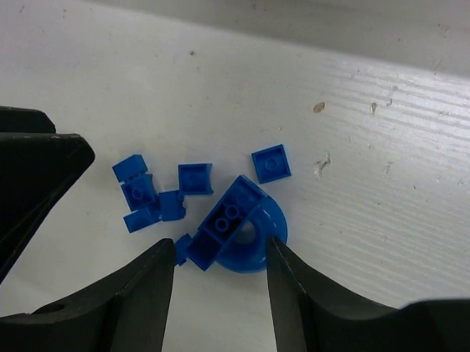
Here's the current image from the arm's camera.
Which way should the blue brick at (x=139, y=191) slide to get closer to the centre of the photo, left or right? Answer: right
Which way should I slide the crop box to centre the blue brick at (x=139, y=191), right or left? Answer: left
